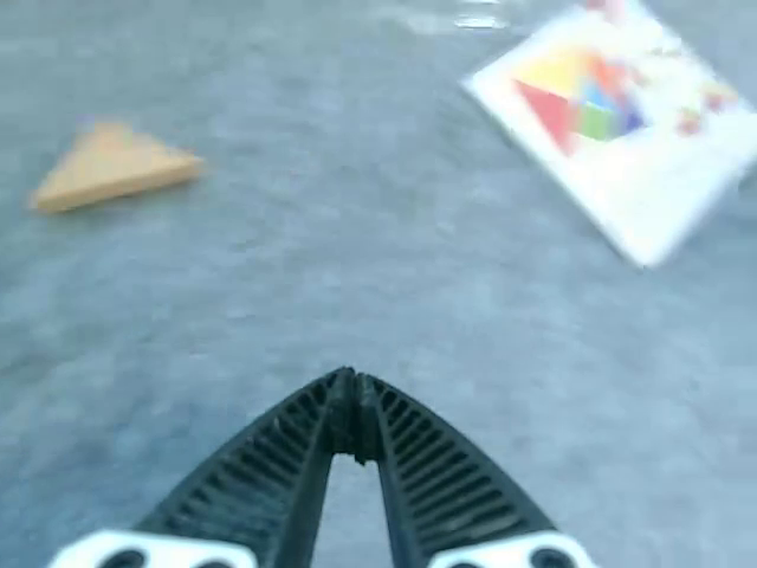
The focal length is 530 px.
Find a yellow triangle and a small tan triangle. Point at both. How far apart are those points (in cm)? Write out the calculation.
Yellow triangle: pixel (558, 71), depth: about 24.4 cm
Small tan triangle: pixel (111, 162), depth: about 17.5 cm
Gap in the image plane: about 17.7 cm
Depth gap = 24.4 - 17.5 = 6.9 cm
Distance = sqrt(gap in the image plane^2 + depth gap^2) = sqrt(17.7^2 + 6.9^2) = 19.0 cm
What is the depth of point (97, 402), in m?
0.154
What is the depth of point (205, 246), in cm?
17.7
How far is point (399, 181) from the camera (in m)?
0.203
